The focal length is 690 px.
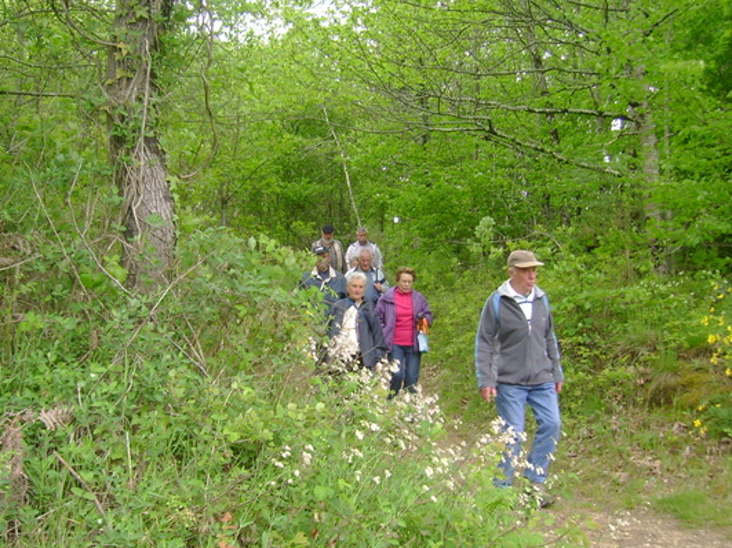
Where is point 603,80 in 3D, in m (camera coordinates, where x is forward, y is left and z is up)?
(8.39, -2.78, 2.28)

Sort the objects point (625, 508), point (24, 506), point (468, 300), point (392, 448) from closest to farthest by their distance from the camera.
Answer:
point (24, 506)
point (392, 448)
point (625, 508)
point (468, 300)

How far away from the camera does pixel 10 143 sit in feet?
19.9

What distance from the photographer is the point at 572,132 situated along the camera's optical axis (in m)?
11.2

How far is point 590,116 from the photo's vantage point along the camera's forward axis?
10859 mm

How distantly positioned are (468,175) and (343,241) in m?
8.35

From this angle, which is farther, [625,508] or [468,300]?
[468,300]

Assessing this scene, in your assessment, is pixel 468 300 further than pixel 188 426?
Yes

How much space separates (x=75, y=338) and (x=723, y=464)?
5673mm

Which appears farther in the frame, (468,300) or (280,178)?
(280,178)

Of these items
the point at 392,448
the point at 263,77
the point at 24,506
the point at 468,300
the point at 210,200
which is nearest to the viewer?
the point at 24,506

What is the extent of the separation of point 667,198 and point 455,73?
4359 mm

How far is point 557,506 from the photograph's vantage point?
639 centimetres

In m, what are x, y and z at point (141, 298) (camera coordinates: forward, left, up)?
(4.91, 1.63, -0.17)

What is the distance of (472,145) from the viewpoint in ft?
42.6

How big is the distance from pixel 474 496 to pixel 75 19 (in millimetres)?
5320

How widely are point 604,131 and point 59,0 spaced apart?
306 inches

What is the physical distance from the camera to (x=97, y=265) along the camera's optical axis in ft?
16.6

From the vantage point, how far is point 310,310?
546 centimetres

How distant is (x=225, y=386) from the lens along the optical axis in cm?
478

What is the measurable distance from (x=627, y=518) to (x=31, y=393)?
4.92m

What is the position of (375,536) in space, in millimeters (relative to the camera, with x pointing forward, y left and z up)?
(3771, -50, -1438)

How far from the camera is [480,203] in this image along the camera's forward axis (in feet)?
44.9
